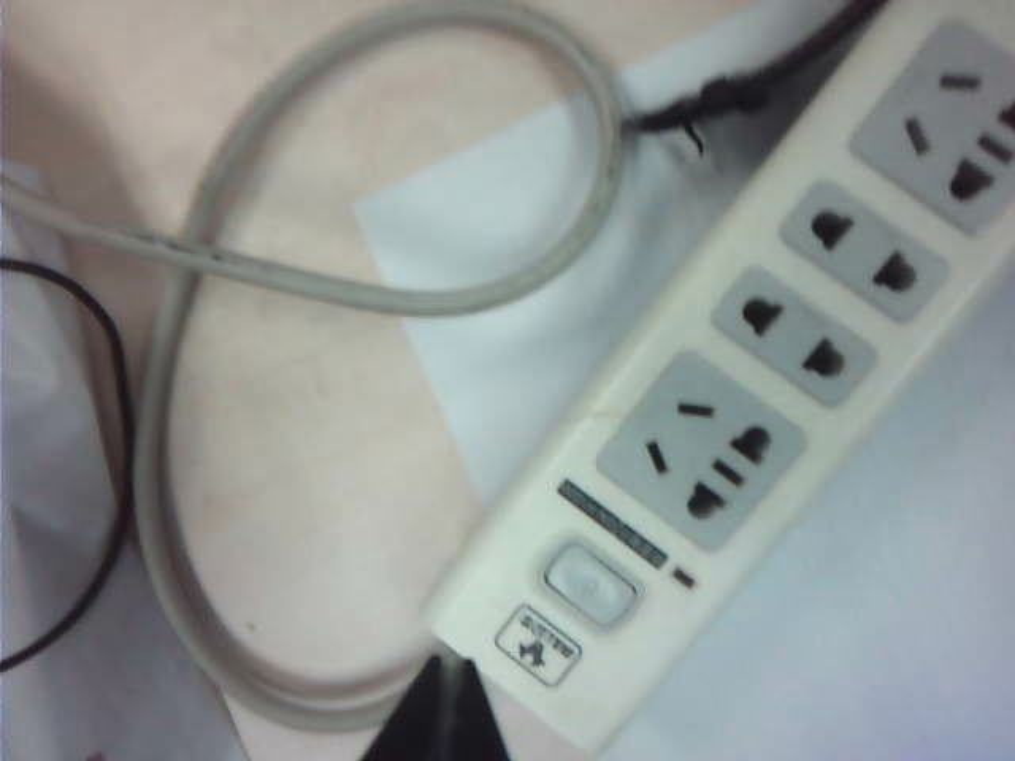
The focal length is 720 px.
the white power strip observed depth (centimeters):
15.4
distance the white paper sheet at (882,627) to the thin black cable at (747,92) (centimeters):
14.1
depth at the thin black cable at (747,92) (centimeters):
17.0
